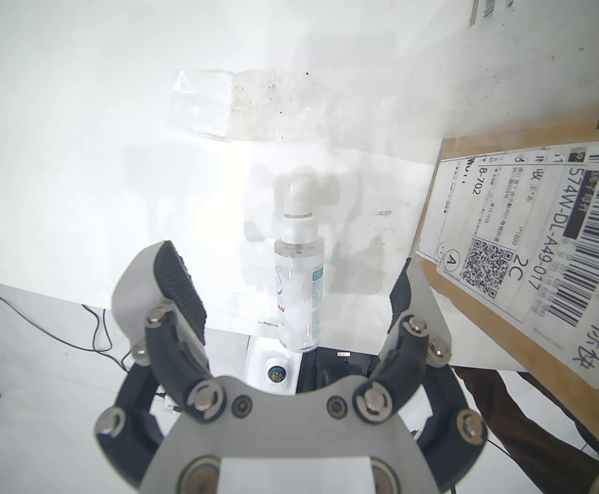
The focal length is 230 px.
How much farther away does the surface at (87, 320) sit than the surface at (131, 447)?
0.872 m

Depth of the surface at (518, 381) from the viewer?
1.039 m

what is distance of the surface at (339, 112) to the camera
0.162 m

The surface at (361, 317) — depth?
0.223 m

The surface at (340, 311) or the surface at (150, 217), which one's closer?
the surface at (150, 217)

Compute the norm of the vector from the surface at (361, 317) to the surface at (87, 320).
1.221 m

